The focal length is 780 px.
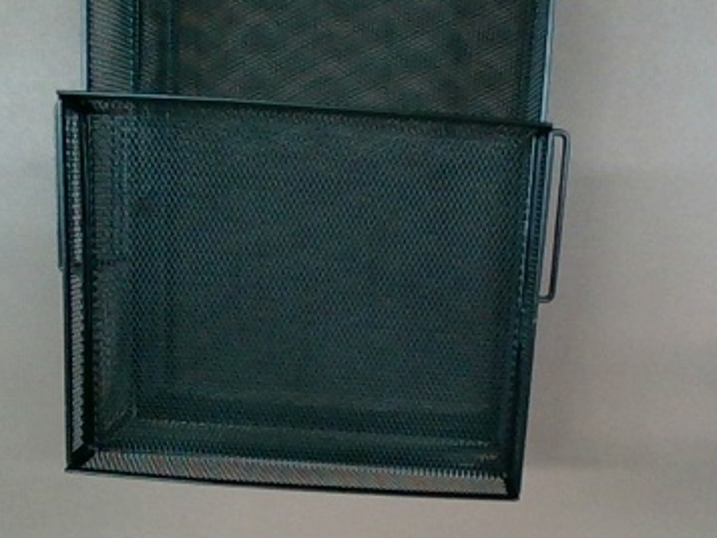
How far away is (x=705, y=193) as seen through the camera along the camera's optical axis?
0.530 m

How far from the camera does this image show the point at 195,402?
0.556 metres

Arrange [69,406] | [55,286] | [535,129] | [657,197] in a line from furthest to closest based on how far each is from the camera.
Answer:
[55,286]
[657,197]
[69,406]
[535,129]

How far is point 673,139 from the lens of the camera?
0.528 meters

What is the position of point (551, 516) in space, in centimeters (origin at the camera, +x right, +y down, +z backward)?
(14.5, 18.6, -56.2)

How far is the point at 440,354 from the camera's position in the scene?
551 millimetres

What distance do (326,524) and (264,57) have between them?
0.339 meters

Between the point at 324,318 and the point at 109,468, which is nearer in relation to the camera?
the point at 109,468

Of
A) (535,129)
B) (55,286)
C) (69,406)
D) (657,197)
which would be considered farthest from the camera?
(55,286)

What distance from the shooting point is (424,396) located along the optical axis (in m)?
0.555

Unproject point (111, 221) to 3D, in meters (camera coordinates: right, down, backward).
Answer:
(-0.142, -0.026, -0.464)

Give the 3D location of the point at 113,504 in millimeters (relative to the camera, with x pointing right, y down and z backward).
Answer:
(-184, 178, -588)

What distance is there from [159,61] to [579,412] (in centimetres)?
37.8

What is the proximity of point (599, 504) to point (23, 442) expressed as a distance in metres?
0.432

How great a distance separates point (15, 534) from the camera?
0.596m

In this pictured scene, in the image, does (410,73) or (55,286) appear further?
(55,286)

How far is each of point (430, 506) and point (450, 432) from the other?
6.3cm

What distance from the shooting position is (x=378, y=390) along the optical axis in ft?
1.826

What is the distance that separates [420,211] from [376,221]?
0.031 m

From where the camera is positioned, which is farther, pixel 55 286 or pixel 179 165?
pixel 55 286

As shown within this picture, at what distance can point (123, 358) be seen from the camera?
1.623 feet

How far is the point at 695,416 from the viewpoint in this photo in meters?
0.545
